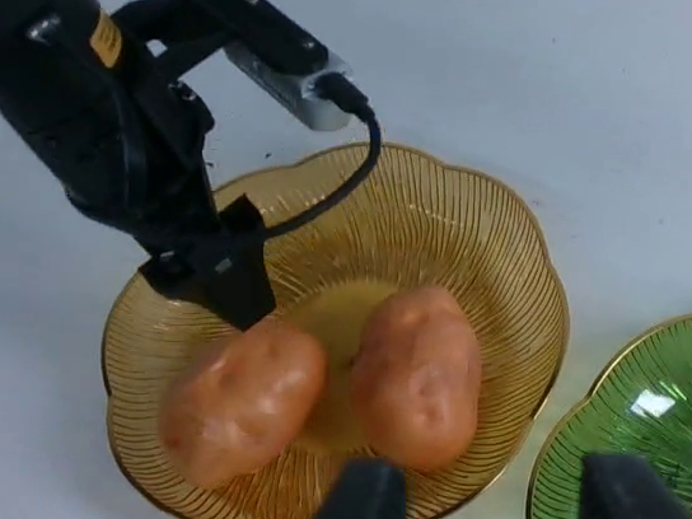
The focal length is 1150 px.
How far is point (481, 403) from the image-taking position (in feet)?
1.863

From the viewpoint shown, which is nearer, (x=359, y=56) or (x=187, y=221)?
(x=187, y=221)

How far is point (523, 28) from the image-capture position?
0.730m

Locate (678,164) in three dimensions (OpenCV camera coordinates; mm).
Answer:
(192, -55, 653)

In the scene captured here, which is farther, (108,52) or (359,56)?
(359,56)

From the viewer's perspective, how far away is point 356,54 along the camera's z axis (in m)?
0.745

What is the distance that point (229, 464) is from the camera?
545mm

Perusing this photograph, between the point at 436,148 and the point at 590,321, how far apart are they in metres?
0.149

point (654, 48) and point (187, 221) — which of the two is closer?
point (187, 221)

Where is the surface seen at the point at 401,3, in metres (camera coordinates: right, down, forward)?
(0.037, -0.170, 0.761)

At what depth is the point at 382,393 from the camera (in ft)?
1.749

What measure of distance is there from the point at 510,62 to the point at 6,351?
0.345 metres

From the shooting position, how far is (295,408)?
1.818 ft

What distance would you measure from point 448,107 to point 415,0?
0.097 metres

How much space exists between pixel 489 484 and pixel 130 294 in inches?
9.20

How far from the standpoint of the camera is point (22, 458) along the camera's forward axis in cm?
62.5

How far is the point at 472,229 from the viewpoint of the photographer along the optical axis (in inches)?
24.81

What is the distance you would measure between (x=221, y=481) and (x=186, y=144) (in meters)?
0.170

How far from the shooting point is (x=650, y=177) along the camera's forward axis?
0.652 metres

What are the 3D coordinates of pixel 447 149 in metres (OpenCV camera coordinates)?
(0.061, -0.066, 0.688)

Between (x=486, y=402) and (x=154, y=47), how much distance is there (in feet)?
0.766
